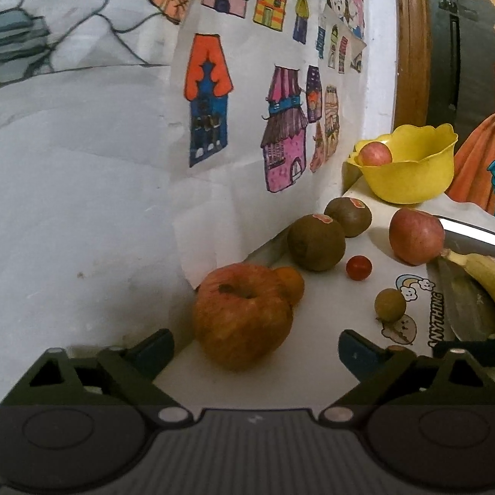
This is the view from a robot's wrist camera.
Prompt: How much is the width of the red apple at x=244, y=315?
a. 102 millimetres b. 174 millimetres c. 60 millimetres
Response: c

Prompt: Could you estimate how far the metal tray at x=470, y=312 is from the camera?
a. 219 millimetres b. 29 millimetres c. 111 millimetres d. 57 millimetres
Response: a

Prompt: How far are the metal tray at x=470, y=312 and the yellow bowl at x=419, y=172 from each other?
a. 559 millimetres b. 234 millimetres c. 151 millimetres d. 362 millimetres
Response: b

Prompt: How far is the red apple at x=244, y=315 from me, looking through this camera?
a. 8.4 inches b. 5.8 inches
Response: b

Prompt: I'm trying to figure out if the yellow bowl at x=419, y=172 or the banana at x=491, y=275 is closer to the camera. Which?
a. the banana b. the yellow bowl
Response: a

